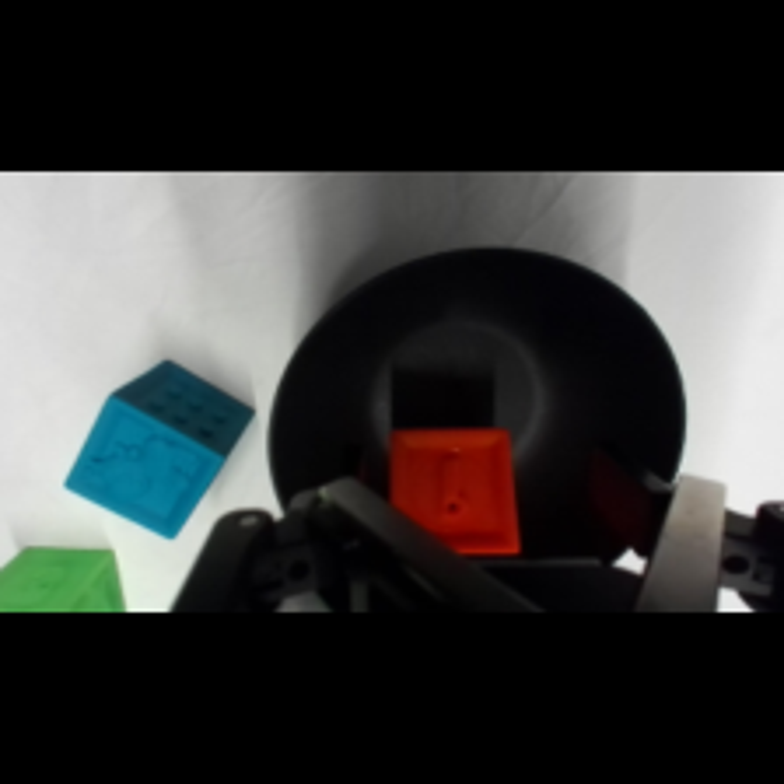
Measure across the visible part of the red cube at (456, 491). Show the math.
True size ≈ 5.4 cm
Endpoints: (390, 491), (512, 491)
Size in pixels = 512 − 390 = 122 px
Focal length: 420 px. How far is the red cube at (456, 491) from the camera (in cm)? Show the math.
Distance = focal length × true size ÷ size in pixels = 420 × 5.4 ÷ 122 = 18.6 cm
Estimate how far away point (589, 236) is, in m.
0.208
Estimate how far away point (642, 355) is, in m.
0.176
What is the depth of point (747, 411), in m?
0.237
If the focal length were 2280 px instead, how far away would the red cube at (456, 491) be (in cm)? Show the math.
Distance = focal length × true size ÷ size in pixels = 2280 × 5.4 ÷ 122 = 100.9 cm
